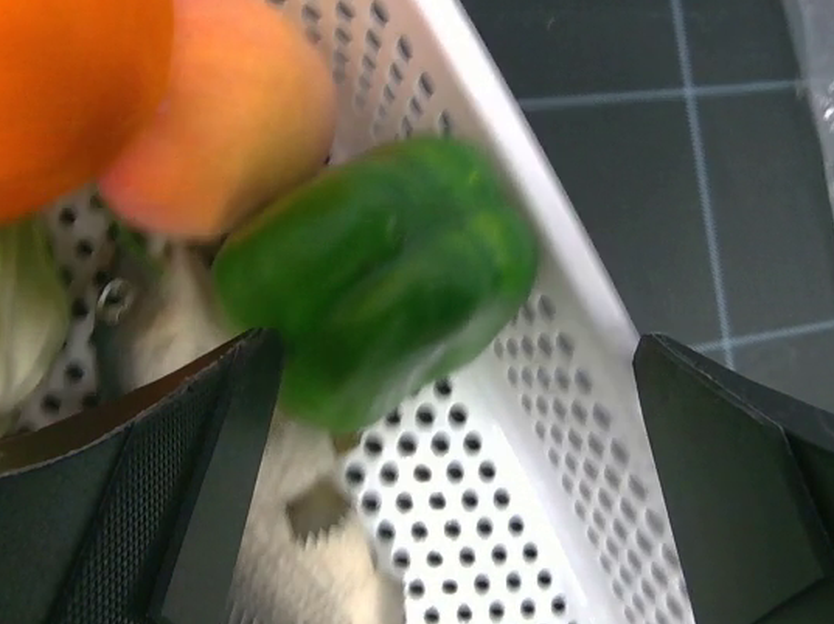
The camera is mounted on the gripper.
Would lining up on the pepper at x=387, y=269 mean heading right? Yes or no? no
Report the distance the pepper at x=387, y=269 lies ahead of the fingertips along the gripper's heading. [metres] 0.017
